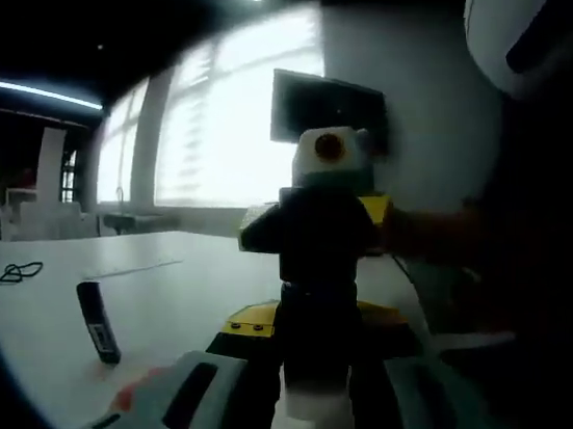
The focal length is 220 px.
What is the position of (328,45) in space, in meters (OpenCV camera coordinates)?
(0.274, -1.242, 1.254)

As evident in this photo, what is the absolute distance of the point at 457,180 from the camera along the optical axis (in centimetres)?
93.3

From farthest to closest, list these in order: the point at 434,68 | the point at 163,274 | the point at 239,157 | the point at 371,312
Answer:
1. the point at 239,157
2. the point at 434,68
3. the point at 163,274
4. the point at 371,312

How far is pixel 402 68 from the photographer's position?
3.346 feet

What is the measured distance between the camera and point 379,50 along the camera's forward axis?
3.537ft

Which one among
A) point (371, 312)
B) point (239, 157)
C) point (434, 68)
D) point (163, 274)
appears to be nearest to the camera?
point (371, 312)

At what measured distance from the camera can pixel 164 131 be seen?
2005mm

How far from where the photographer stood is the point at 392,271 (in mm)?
477

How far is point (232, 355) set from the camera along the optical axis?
6.6cm

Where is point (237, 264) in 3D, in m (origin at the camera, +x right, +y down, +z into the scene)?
(-0.135, 0.136, 0.586)

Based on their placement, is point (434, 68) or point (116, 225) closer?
point (434, 68)

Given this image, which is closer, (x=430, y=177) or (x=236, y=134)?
(x=430, y=177)

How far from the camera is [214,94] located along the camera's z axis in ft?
5.595

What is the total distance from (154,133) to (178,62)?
3.042ft

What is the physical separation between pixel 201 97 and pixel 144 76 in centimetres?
178.0

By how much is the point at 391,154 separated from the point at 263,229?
1.217 metres

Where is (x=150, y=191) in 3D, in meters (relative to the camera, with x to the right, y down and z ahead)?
(-1.515, -0.240, 2.110)

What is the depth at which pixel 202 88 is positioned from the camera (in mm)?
1779

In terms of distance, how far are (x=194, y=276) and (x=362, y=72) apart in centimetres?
143.1

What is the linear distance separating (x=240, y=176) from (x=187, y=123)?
89.2 cm

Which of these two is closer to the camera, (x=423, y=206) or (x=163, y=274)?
(x=163, y=274)

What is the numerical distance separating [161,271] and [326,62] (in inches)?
60.68

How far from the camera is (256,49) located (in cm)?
152.7
